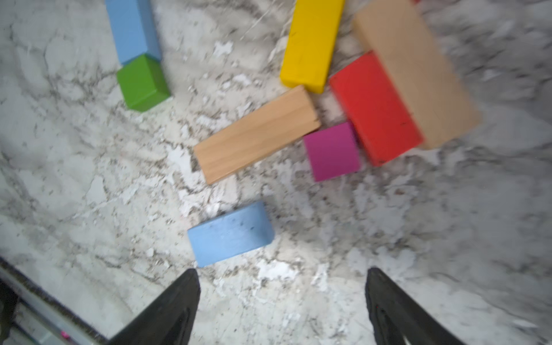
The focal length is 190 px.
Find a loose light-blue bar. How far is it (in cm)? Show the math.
Pixel: (230, 234)
Opposite edges: (223, 214), (238, 254)
Span in the image = sqrt((238 - 223)**2 + (254 - 214)**2) = 43 px
True span ~ 2.9 cm
Depth = focal length * true span / span in the image = 190 * 2.9 / 43 = 12.8 cm
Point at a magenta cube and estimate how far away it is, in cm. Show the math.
Pixel: (331, 150)
Opposite edges: (309, 158), (358, 144)
Span in the image = sqrt((358 - 309)**2 + (158 - 144)**2) = 51 px
True span ~ 3.1 cm
Depth = focal length * true span / span in the image = 190 * 3.1 / 51 = 11.5 cm
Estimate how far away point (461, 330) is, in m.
0.127
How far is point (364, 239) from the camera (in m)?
0.137
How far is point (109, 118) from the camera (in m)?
0.175
